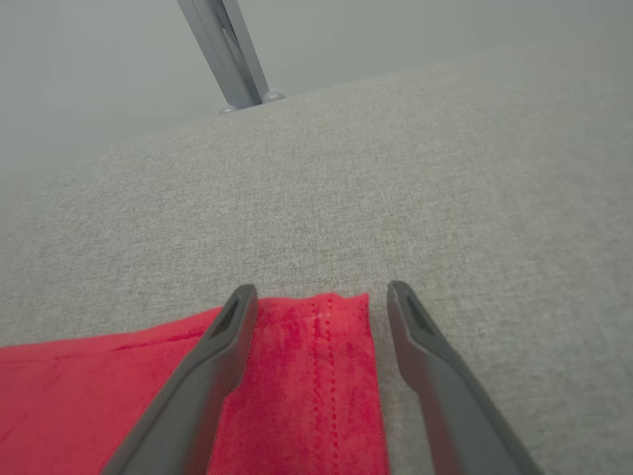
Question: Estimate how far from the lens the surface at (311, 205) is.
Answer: The depth of the surface at (311, 205) is 152 millimeters.

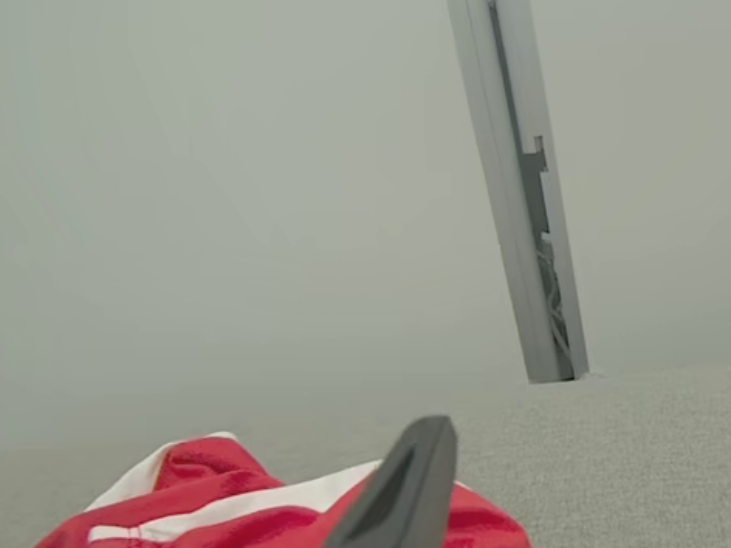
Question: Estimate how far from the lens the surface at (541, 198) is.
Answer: The depth of the surface at (541, 198) is 778 millimeters.

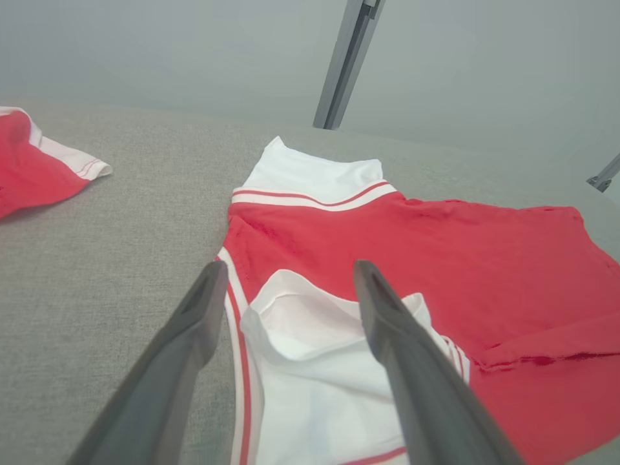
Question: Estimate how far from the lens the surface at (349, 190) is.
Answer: The depth of the surface at (349, 190) is 307 millimeters.

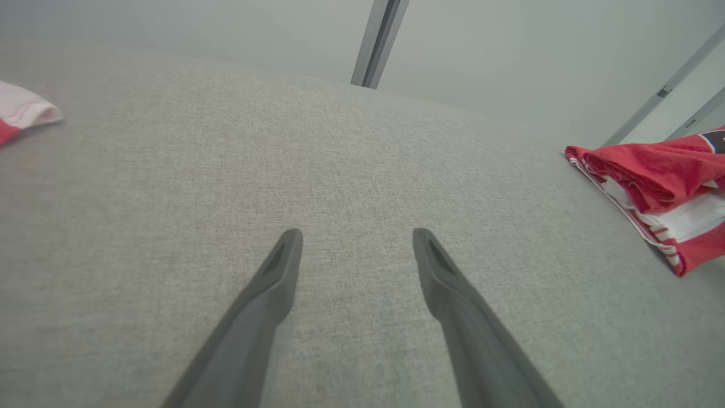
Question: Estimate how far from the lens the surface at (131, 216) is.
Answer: The depth of the surface at (131, 216) is 126 millimeters.

